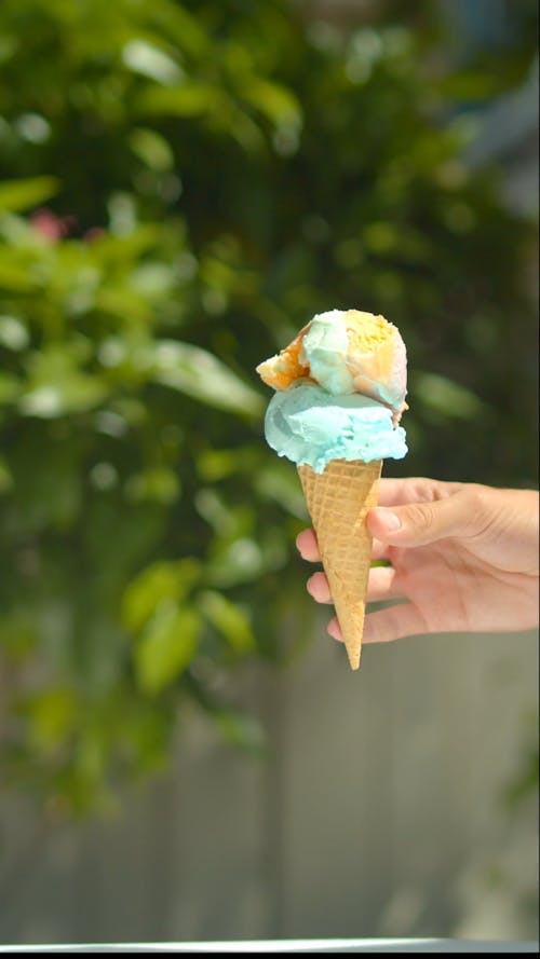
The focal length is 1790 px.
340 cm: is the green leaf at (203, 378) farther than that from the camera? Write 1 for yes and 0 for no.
0
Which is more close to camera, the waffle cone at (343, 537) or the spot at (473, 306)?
the waffle cone at (343, 537)
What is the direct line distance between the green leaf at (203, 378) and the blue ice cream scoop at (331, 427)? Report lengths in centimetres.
65.3 cm
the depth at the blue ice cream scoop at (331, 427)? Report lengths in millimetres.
879 mm
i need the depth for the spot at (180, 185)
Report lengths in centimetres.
182.9 cm
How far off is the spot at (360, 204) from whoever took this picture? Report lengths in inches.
73.5 in
